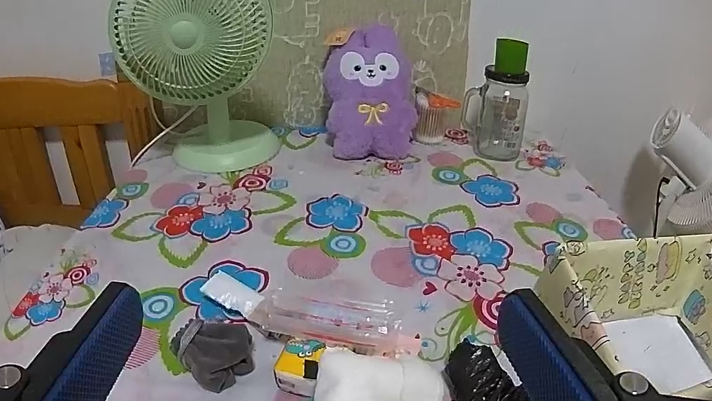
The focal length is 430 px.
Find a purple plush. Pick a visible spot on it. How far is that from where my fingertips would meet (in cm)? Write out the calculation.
Where the fingertips would meet: pixel (318, 274), depth ≈ 13.1 cm
Purple plush: pixel (369, 94), depth ≈ 64.5 cm
Forward = object depth − fingertip depth = 64.5 − 13.1 = 51.4 cm
Right of the fingertips ≈ 7.6 cm
Down from the fingertips ≈ -13.7 cm
Straight-line distance = √(forward² + right² + down²) = √(51.4² + 7.6² + (-13.7)²) = 53.7 cm
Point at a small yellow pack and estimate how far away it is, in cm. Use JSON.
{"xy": [301, 364], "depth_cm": 29.4}
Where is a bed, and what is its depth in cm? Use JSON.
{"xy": [5, 149], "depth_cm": 79.5}
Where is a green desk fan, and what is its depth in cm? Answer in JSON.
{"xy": [196, 55], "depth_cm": 51.5}
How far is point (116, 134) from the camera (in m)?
0.805
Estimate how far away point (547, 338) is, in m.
0.081
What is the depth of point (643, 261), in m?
0.284
